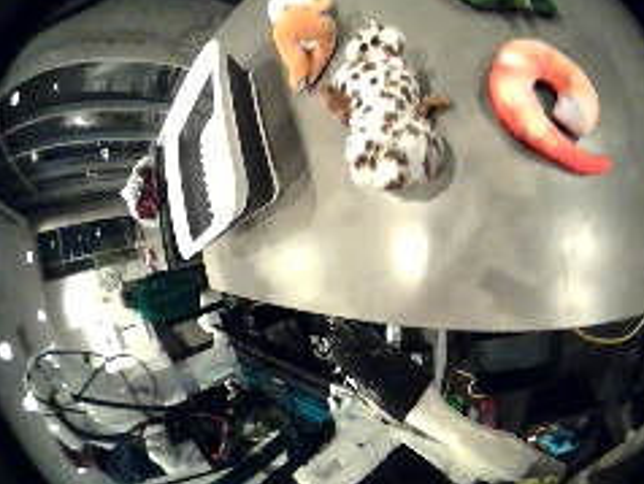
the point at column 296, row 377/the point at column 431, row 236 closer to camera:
point at column 431, row 236
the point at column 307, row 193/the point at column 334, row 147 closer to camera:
point at column 334, row 147
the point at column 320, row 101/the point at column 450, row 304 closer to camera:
point at column 450, row 304
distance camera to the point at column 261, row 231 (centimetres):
41.1
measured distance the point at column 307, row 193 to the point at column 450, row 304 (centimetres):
25.7
